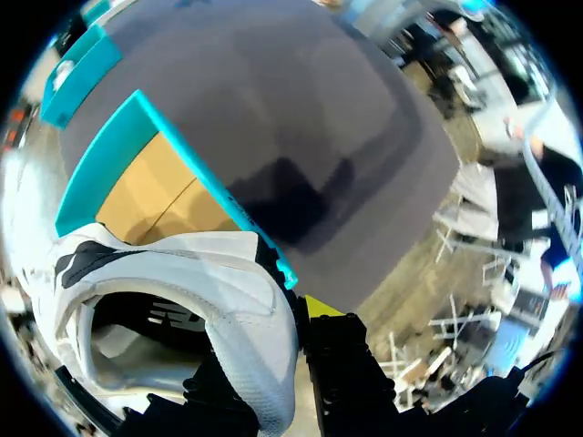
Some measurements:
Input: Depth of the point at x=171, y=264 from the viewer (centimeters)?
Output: about 7.8 centimeters
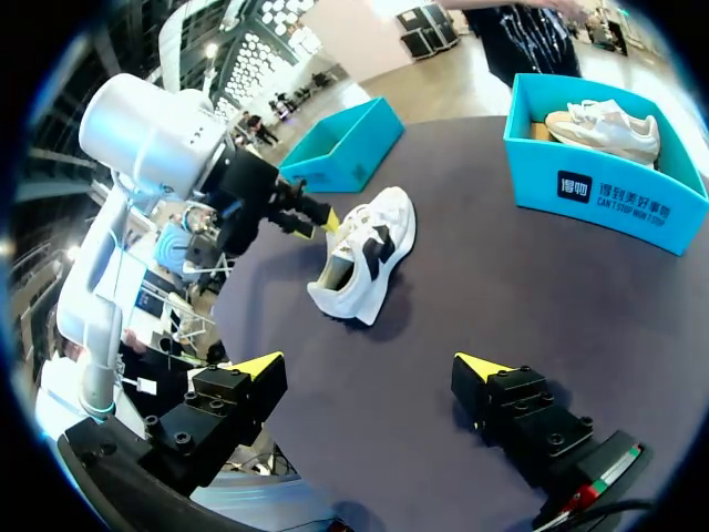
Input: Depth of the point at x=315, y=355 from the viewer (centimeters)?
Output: about 44.5 centimeters
